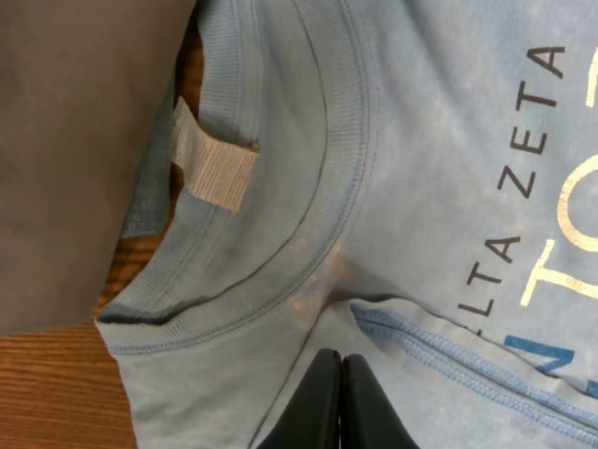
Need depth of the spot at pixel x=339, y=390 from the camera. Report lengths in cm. 8
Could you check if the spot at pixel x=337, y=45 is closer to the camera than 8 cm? no
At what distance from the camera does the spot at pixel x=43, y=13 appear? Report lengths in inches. 4
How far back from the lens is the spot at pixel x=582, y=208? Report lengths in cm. 16
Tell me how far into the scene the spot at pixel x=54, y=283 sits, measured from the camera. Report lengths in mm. 147
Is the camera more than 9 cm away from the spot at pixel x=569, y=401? yes
